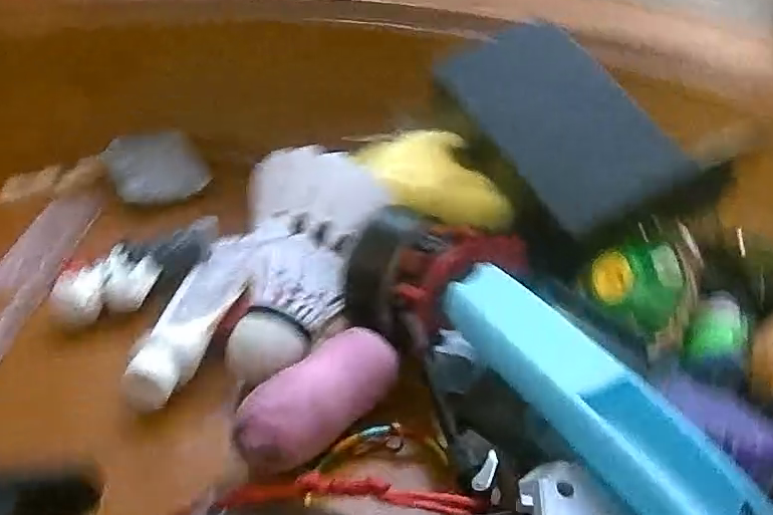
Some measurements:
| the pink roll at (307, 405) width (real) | 3 centimetres |
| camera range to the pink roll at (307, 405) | 22 centimetres |
